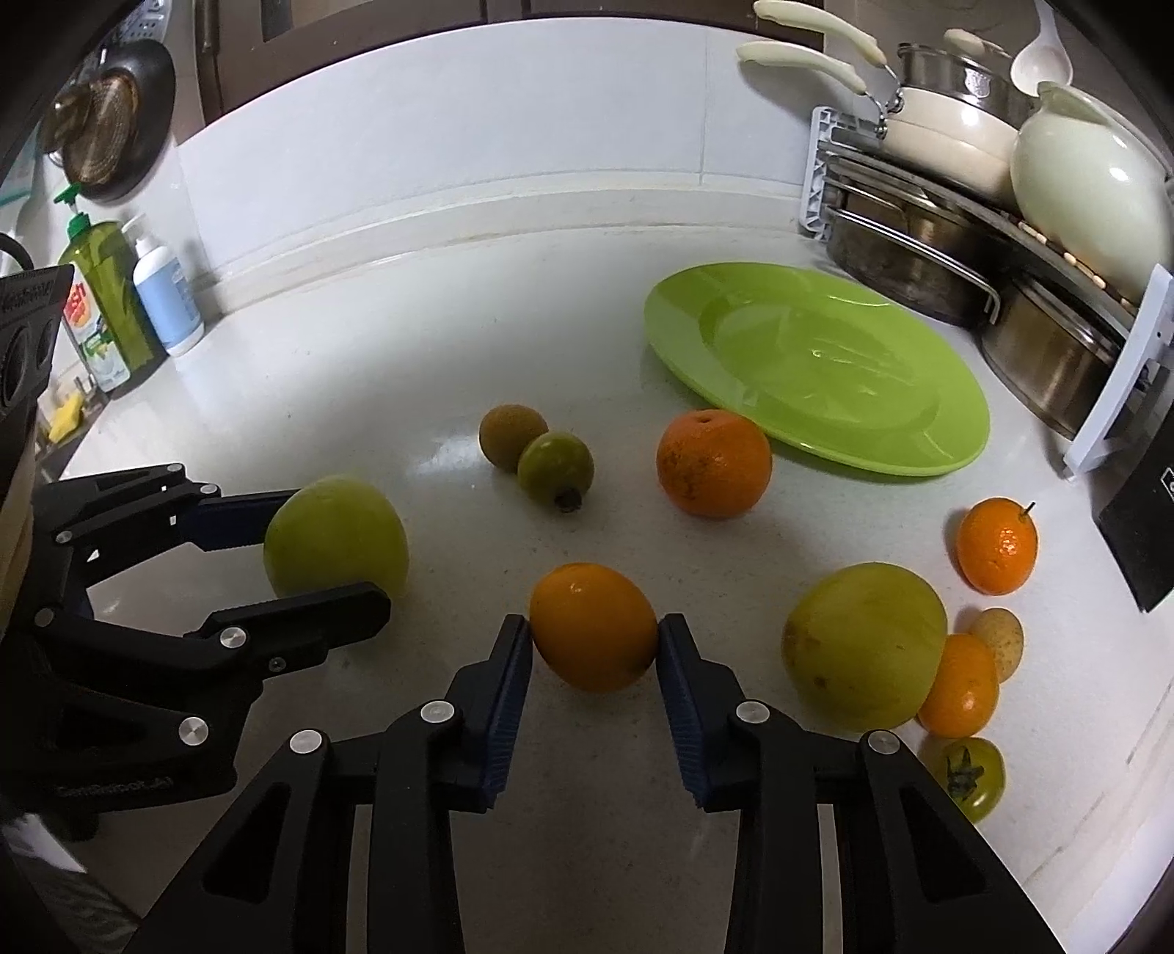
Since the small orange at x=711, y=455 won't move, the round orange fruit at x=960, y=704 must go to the left in the image to meet it.
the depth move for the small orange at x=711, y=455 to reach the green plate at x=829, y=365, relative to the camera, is farther
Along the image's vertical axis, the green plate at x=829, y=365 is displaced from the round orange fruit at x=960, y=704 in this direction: up.
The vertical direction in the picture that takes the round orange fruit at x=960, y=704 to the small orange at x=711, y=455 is up.
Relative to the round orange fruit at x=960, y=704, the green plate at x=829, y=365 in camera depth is farther.
